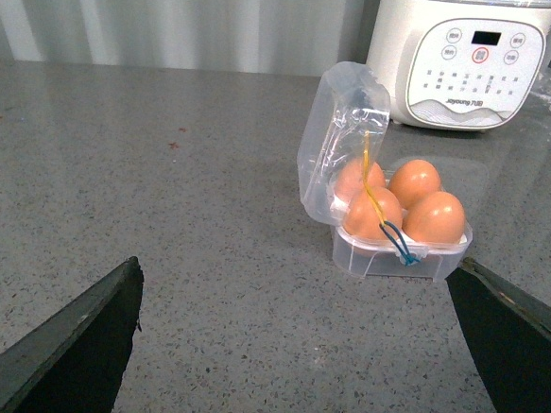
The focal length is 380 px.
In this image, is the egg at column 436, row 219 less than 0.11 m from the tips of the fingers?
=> Nope.
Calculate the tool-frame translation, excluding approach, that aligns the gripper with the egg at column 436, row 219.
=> 0.110 m to the right / 0.075 m down.
